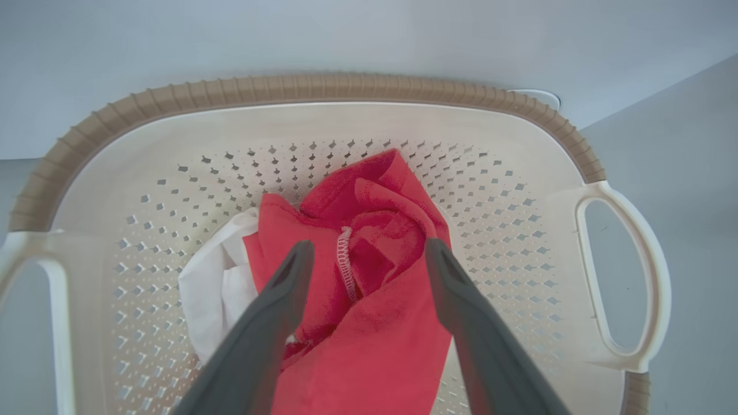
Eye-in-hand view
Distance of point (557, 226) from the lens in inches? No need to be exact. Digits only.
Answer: 6
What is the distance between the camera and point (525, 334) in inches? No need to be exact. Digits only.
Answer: 7
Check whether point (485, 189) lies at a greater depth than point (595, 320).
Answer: Yes.
